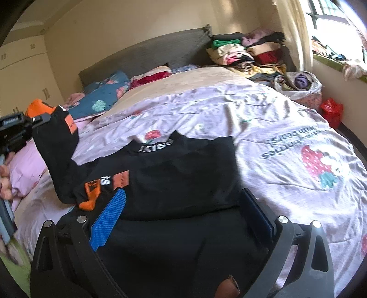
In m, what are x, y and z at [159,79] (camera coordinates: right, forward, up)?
(-0.262, 1.460, 0.816)

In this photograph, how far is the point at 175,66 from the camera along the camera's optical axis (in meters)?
1.682

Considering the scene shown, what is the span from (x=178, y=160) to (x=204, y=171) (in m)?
0.066

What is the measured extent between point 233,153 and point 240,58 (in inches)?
57.83

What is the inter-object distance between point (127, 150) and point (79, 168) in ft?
0.570

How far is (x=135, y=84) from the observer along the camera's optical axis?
1.511 m

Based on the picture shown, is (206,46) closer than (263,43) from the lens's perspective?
No

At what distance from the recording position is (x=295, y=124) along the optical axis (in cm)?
29.4

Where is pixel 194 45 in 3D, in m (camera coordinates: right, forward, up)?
(0.166, 1.534, 1.434)

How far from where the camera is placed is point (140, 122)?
1.775 feet

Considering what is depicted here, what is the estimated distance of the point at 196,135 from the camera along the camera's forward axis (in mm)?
373

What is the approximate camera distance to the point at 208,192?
22.2 cm

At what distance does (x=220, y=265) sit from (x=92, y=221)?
0.492 feet

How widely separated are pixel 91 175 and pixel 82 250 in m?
0.342

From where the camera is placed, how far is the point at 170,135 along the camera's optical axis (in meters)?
0.370

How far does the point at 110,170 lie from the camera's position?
0.325 m

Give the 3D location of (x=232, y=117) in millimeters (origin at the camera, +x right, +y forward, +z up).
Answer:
(149, 390, 96)

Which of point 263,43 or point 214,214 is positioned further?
point 263,43

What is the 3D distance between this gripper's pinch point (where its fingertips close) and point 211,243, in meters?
0.090

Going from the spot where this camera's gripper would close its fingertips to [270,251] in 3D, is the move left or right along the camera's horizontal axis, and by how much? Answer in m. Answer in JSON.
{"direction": "right", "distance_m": 0.039}

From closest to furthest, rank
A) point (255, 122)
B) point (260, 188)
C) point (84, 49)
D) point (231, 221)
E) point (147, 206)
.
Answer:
point (231, 221)
point (260, 188)
point (147, 206)
point (255, 122)
point (84, 49)

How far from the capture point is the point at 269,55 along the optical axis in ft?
3.590

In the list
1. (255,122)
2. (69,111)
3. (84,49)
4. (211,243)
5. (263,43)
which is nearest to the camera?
(211,243)

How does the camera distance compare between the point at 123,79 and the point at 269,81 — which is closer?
the point at 269,81

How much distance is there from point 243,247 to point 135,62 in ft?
7.107

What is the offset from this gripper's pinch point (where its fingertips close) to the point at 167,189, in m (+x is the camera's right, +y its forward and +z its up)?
(-0.028, 0.121, -0.034)

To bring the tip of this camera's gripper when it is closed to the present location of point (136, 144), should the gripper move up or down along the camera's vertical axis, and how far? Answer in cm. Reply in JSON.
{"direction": "up", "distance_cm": 5.3}
